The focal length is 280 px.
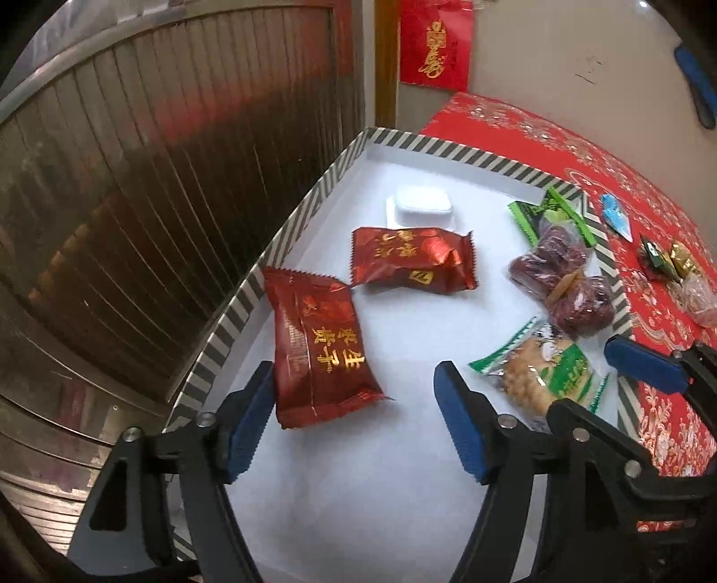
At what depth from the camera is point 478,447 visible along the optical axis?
0.066m

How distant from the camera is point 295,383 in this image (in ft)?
0.346

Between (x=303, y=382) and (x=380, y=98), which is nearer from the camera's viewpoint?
(x=303, y=382)

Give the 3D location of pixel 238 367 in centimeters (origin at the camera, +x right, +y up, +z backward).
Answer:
(-6.1, -3.7, -13.1)

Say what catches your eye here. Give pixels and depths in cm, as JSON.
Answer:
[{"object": "green biscuit packet", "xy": [538, 376], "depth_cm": 10.8}, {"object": "white tub", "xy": [424, 204], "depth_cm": 18.2}, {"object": "slatted brown panel", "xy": [156, 179], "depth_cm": 21.6}, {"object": "red foil packet", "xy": [317, 354], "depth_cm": 11.3}]

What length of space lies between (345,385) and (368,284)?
69mm

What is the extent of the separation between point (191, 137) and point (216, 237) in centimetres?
14.3

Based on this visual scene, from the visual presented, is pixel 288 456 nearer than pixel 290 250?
Yes

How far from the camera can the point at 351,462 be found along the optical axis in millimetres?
109

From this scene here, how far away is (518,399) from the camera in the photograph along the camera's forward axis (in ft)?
0.371

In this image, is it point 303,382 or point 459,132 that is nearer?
point 303,382

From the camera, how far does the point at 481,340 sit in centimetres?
14.2

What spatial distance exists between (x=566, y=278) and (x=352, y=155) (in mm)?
182

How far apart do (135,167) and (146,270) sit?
11.7 cm

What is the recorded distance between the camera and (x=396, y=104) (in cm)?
58.7

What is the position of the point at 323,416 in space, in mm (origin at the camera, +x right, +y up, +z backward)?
(-13, -49, -103)

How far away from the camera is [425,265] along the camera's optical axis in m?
0.146

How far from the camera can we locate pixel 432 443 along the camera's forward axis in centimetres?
11.3
